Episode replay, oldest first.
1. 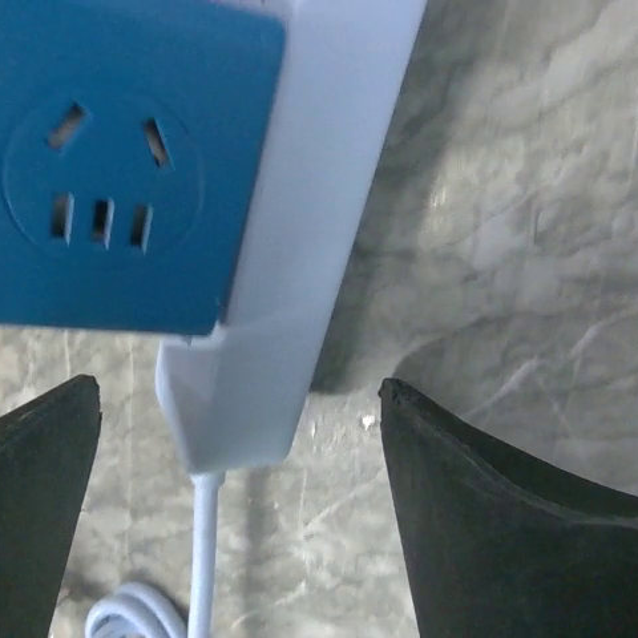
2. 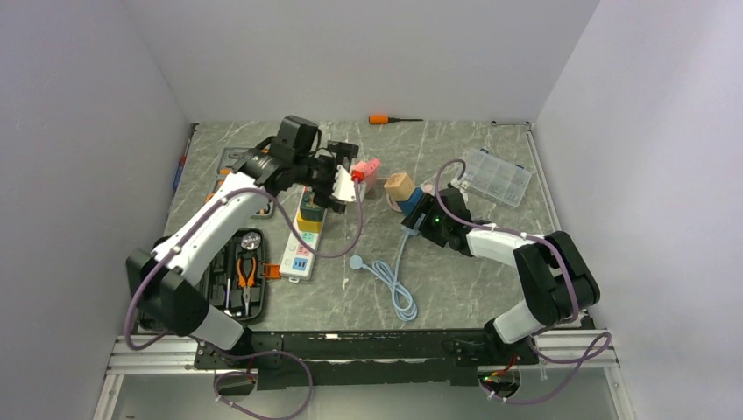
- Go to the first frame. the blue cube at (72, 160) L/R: left
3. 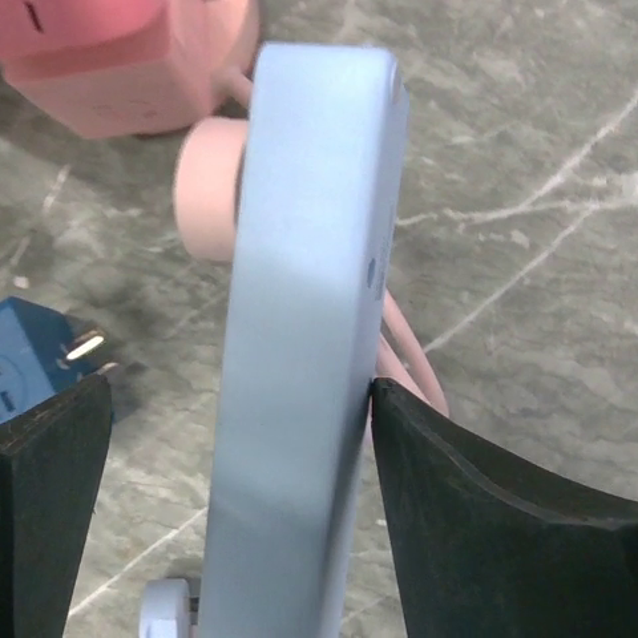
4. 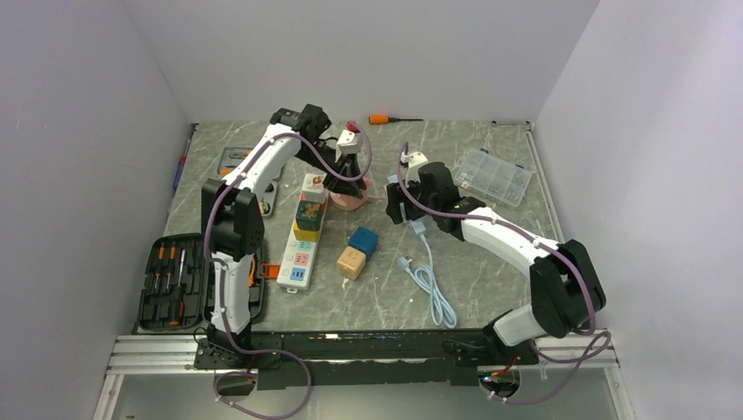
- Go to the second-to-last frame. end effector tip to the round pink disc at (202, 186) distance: 53 mm
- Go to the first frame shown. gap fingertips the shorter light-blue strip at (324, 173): 64 mm
